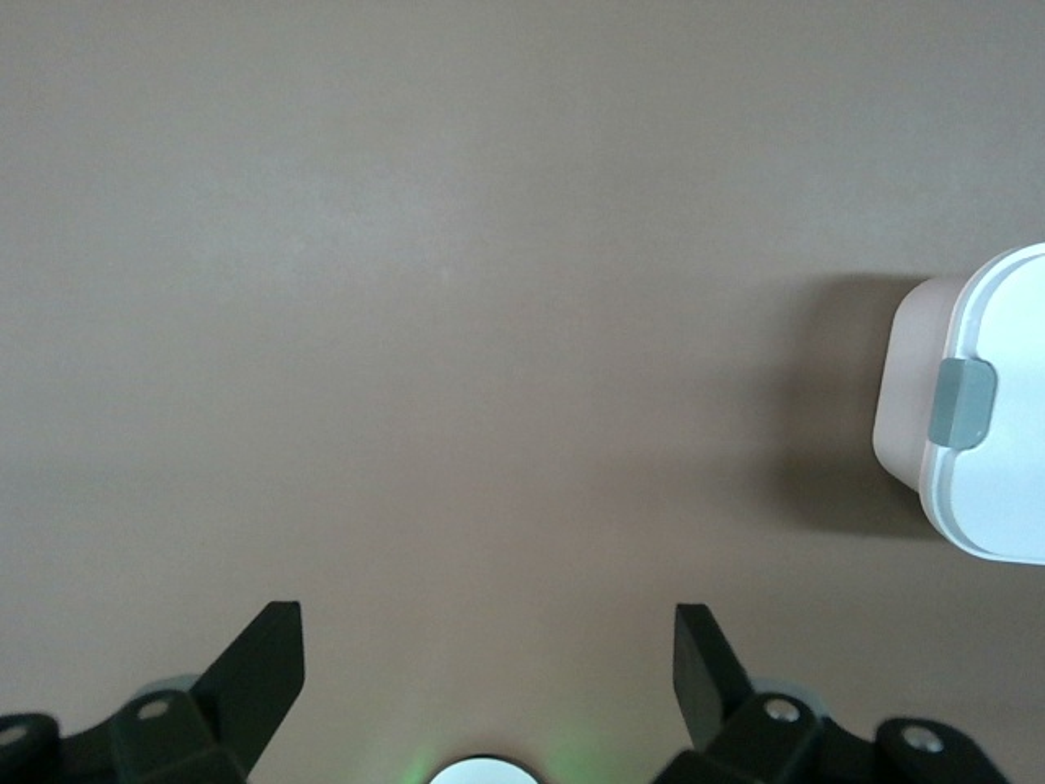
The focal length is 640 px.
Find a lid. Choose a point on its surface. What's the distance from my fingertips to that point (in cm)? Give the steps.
Where the fingertips would meet: at (487, 638), depth ≈ 16.4 cm
Lid: at (982, 489), depth ≈ 46.4 cm
Ahead = object depth - fingertip depth = 46.4 - 16.4 = 30.0 cm
Right of the fingertips ≈ 34.6 cm
Down from the fingertips ≈ 0.4 cm
Distance = sqrt(ahead^2 + right^2 + down^2) = sqrt(30.0^2 + 34.6^2 + 0.4^2) = 45.8 cm
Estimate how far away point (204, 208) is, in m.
0.596
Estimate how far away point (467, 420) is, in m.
0.622
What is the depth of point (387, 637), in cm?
66.2
